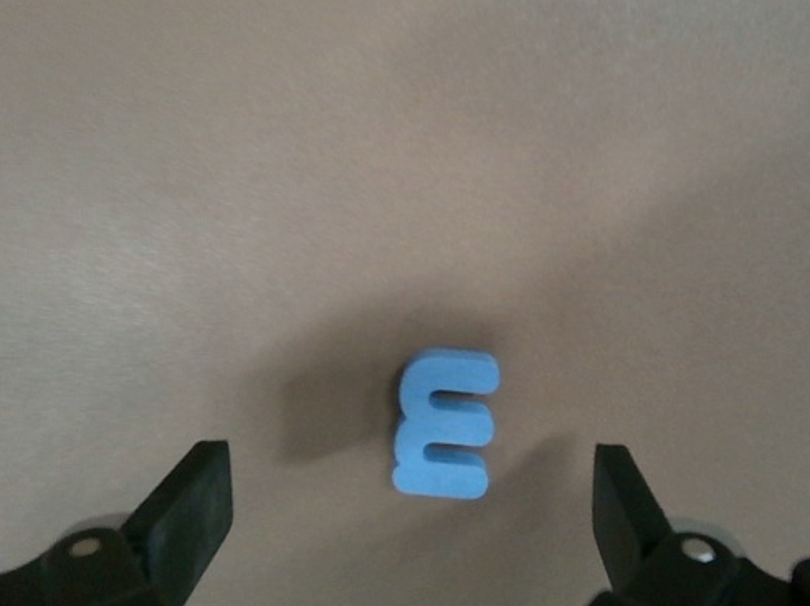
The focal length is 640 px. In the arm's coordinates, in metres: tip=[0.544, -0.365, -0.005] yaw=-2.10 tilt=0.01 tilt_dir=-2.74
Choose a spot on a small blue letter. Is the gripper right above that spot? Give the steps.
Small blue letter: at (433, 471)
Where the gripper would land: (411, 481)
Offset right in the image ~ 0.006 m
Offset up in the image ~ 0.004 m
Image right, in the arm's axes = (cos(yaw), sin(yaw)) = (cos(-2.10), sin(-2.10)) = (-0.505, -0.863)
Image up, in the arm's axes = (-sin(yaw), cos(yaw)) = (0.863, -0.505)
Move = offset right * image right + offset up * image up = 0.006 * (-0.505, -0.863) + 0.004 * (0.863, -0.505) = (0.000, -0.007) m
Goal = tip + move = (0.544, -0.365) + (0.000, -0.007) = (0.544, -0.372) m
Length of the move = sqrt(0.000**2 + (-0.007)**2) = 0.007 m
Lined up (within 0.02 m)? 0.007 < 0.02, so yes
